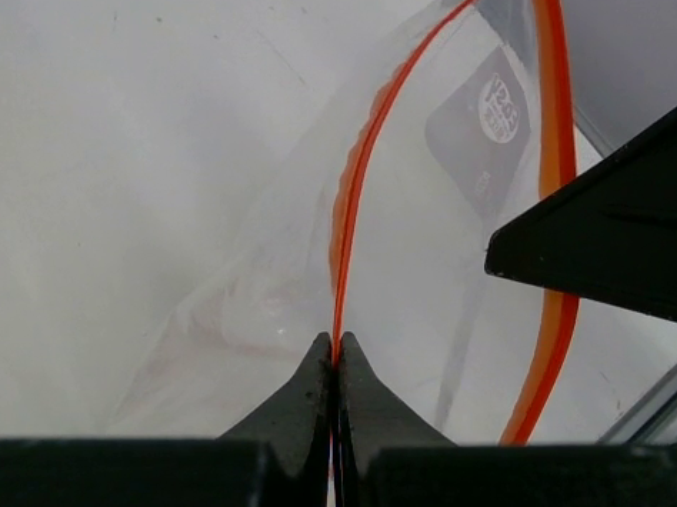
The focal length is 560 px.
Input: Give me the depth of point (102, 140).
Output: Roughly 0.415 m.
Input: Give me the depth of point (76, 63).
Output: Roughly 0.436 m.
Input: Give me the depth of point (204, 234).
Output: Roughly 0.404 m.
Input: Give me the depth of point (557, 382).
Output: Roughly 0.418 m.
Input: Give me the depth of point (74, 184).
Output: Roughly 0.396 m.
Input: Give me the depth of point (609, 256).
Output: Roughly 0.133 m.
